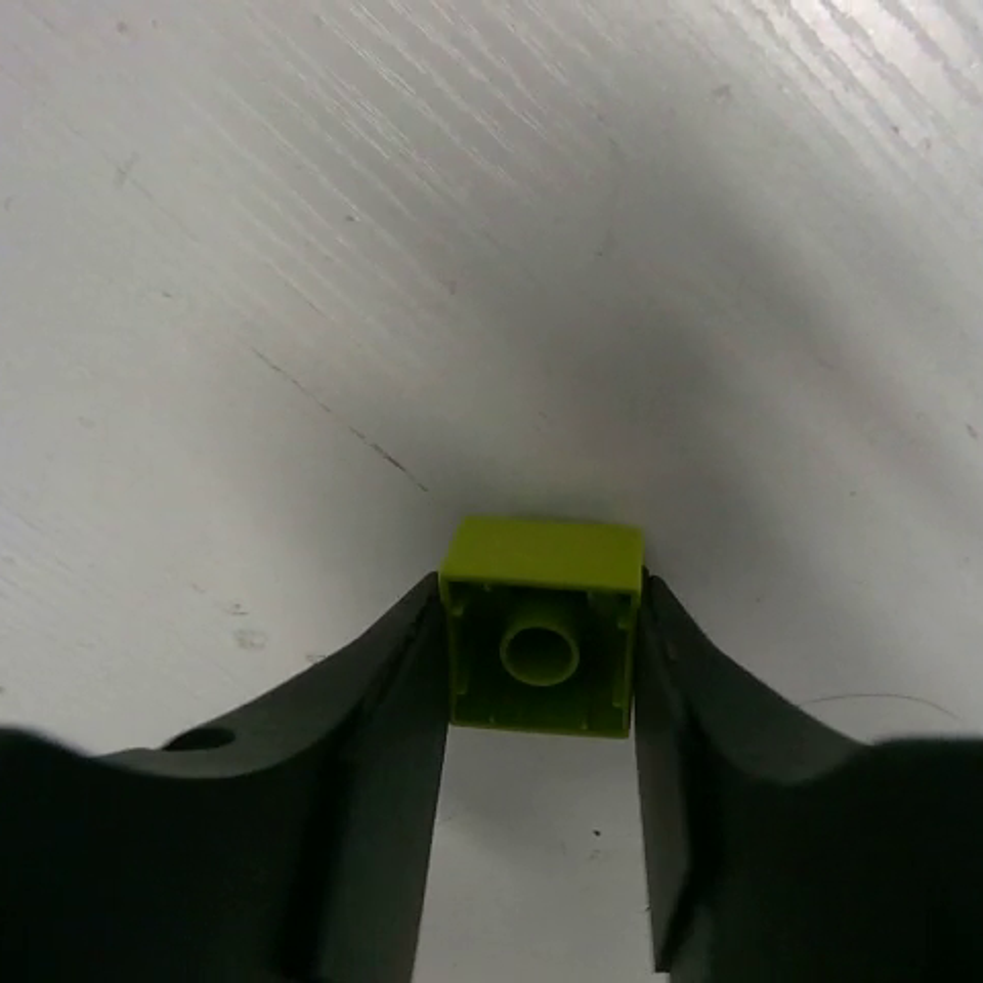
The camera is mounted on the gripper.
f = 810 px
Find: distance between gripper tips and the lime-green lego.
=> 0.016 m
